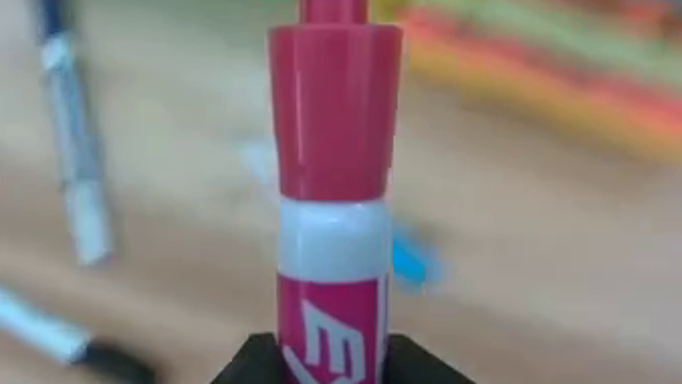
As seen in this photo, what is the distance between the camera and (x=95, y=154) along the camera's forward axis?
26.1cm

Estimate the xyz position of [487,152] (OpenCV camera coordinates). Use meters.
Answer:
(0.056, -0.015, 0.265)

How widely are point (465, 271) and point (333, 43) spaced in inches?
7.45

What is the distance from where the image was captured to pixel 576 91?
0.251 m

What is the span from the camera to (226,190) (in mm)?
262

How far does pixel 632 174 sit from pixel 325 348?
211 mm

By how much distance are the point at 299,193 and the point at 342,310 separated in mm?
17

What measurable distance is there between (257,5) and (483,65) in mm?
99

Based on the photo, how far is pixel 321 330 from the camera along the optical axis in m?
0.088

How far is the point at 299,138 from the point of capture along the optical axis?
87 mm

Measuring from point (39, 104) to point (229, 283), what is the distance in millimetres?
109

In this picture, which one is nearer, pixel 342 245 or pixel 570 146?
pixel 342 245

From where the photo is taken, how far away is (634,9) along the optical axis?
0.823 feet

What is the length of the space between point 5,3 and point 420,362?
0.835ft

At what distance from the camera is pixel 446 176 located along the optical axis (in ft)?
0.866

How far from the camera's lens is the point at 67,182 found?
10.21 inches

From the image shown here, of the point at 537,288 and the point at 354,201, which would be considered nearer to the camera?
the point at 354,201

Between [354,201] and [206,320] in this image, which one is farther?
[206,320]

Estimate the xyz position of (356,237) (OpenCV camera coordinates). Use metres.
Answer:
(0.002, 0.006, 0.088)

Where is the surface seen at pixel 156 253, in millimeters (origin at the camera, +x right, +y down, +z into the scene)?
(-75, 25, 259)

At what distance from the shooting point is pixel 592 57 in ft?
0.821
